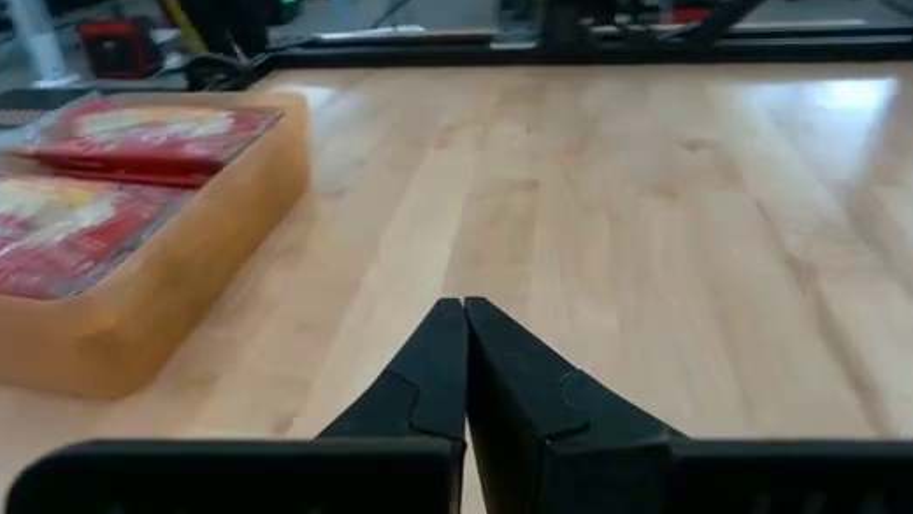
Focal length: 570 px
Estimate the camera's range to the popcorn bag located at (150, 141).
The distance between the lens and the popcorn bag located at (150, 141) is 37.0 cm.
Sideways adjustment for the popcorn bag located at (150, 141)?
The TCP must translate sideways to align with the popcorn bag located at (150, 141), by 18.1 cm left.
